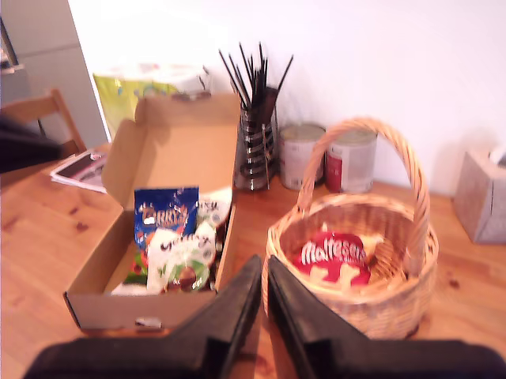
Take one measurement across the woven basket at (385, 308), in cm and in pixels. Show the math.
Physical size ≈ 18.4 cm
Edge pixels: (292, 210), (437, 243)
Size in pixels = √((437 - 292)² + (243 - 210)²) = 149 px
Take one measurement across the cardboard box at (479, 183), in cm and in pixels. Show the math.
Physical size ≈ 14.7 cm
Edge pixels: (479, 151), (479, 242)
Size in pixels = 242 - 151 = 91 px
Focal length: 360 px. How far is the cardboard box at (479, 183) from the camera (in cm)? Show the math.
Distance = focal length · physical size / size in pixels = 360 · 14.7 / 91 = 58.2 cm
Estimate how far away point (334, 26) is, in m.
0.70
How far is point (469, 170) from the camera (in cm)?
60.3
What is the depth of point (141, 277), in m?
0.53
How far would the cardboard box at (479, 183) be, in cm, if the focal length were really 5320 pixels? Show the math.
Distance = focal length · physical size / size in pixels = 5320 · 14.7 / 91 = 859.4 cm
